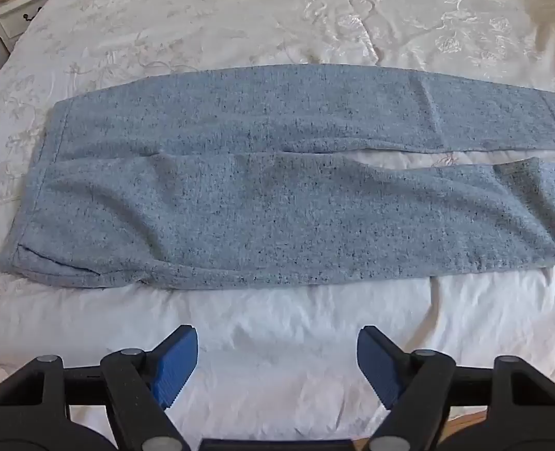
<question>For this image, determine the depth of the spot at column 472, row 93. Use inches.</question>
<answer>21.2 inches, roughly.</answer>
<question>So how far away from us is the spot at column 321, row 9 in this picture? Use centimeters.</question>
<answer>Looks like 70.5 centimeters.</answer>
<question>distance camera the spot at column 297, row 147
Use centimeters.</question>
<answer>Depth: 46.8 centimeters.</answer>
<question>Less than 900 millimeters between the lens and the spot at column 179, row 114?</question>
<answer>yes</answer>
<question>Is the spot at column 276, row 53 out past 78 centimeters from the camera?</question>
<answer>no</answer>
